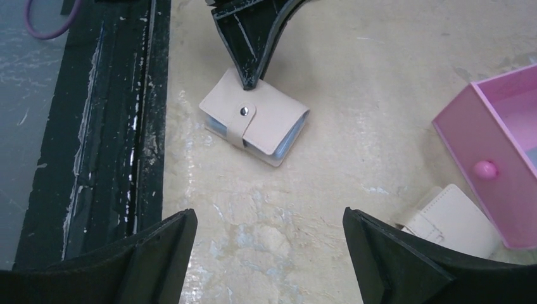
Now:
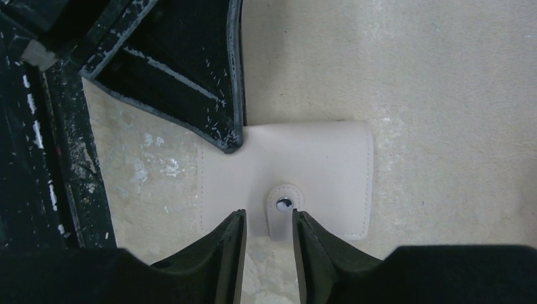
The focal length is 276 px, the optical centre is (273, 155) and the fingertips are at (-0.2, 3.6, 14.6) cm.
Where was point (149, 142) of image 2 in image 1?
[197, 127]
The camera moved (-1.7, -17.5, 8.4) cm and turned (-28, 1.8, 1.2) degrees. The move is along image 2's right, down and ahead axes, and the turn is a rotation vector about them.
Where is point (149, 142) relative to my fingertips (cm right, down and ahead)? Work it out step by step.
Match in image 1: (197, 127)
Lens distortion: small
Corrected for the turn = (197, 127) rotated by (28, -1.8, -1.2) degrees = (169, -29)
Disparity in y = -29 - 142 = -171 px
Pixels from centre = -29 - 155 = -184 px
Depth = (focal length * move down - pixels from centre * move ahead) / disparity = (276 * (-17.5) - (-184) * 8.4) / (-171) = (-4830 - (-1545.6)) / (-171) = -3284.4 / (-171) = 19.2 cm
Right of the camera = (x - centre x) * depth / focal length = (149 - 273) * 19.2 / 276 = -8.6 cm
Down from the camera = (y - centre y) * depth / focal length = (142 - 155) * 19.2 / 276 = -0.9 cm
Offset = (right, down, depth) - fingertips = (-8.6, -0.9, 19.2) - (-0.2, 3.6, 14.6) = (-8.4, -4.5, 4.6) cm
Would the fingertips close on that exact spot? no
